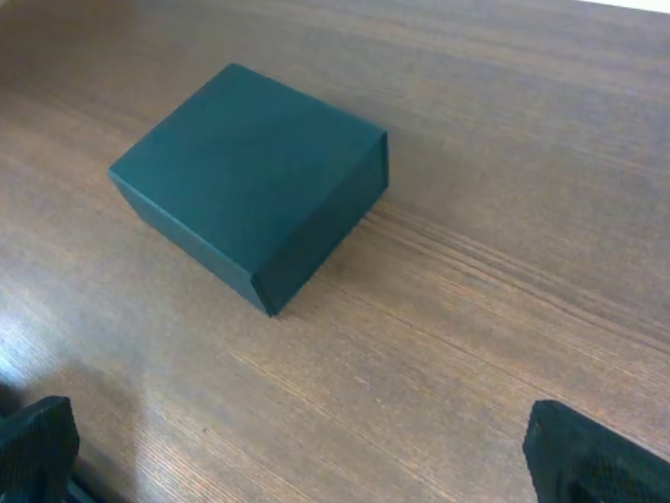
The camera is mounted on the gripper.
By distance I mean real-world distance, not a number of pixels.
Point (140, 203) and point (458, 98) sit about 36.9 cm from each other.
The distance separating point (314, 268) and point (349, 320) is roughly 6.0 cm.
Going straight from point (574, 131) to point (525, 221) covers 12.7 cm.
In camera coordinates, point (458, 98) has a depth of 54.5 cm.
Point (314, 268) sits 44.6 cm from the camera.
